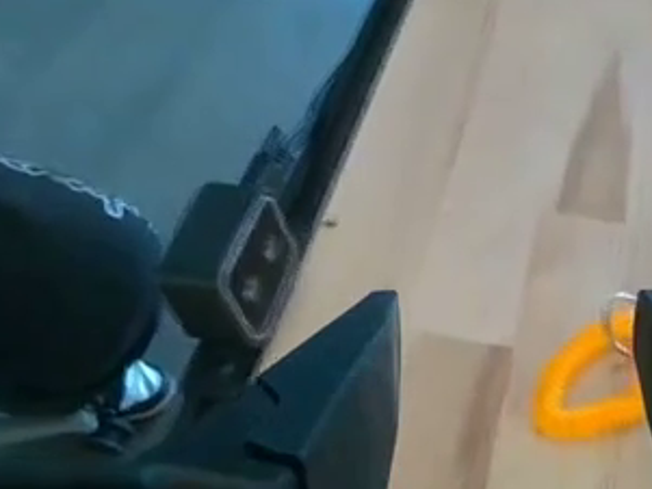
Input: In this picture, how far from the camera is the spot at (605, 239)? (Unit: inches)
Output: Approx. 11.4 inches.
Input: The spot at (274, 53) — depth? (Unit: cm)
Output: Approx. 163.4 centimetres.
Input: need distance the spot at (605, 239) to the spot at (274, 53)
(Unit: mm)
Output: Approx. 1433 millimetres.
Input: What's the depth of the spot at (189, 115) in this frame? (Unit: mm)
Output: Approx. 1552 millimetres.
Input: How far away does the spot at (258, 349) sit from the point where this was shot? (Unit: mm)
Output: Approx. 282 millimetres.
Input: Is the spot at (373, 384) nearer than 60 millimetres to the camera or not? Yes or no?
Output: No.
